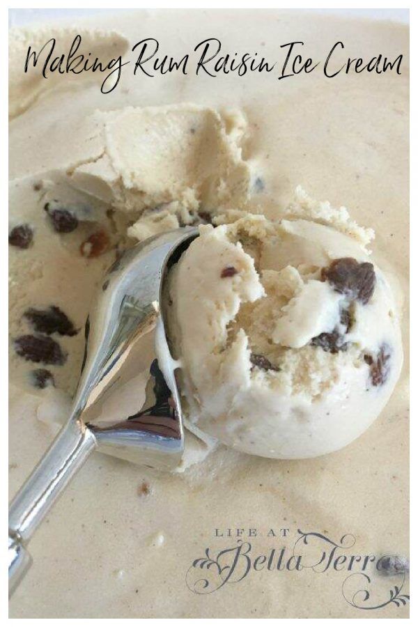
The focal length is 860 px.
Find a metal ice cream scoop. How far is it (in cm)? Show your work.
Position in the image: (114, 387)
Opposite edges: (11, 591), (184, 228)
Size in the image = √((184 - 11)² + (591 - 228)²) = 402 px
Physical size ≈ 9.3 cm
Depth = focal length × physical size / size in the image = 860 × 9.3 / 402 = 19.9 cm
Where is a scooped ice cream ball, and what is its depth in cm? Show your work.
Position in the image: (283, 335)
Opposite edges: (220, 226), (343, 446)
Size in the image = √((343 - 220)² + (446 - 226)²) = 252 px
Physical size ≈ 5.7 cm
Depth = focal length × physical size / size in the image = 860 × 5.7 / 252 = 19.5 cm
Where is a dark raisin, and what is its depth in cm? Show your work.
Position in the image: (50, 321)
Opposite edges: (24, 313), (77, 330)
Size in the image = √((77 - 24)² + (330 - 313)²) = 56 px
Physical size ≈ 1.5 cm
Depth = focal length × physical size / size in the image = 860 × 1.5 / 56 = 23.0 cm
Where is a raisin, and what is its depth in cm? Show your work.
Position in the image: (351, 278)
Opposite edges: (322, 267), (373, 288)
Size in the image = √((373 - 322)² + (288 - 267)²) = 55 px
Physical size ≈ 1.2 cm
Depth = focal length × physical size / size in the image = 860 × 1.2 / 55 = 18.8 cm
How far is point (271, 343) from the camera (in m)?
0.19
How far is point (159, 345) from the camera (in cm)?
19.7
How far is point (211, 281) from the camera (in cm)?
19.4
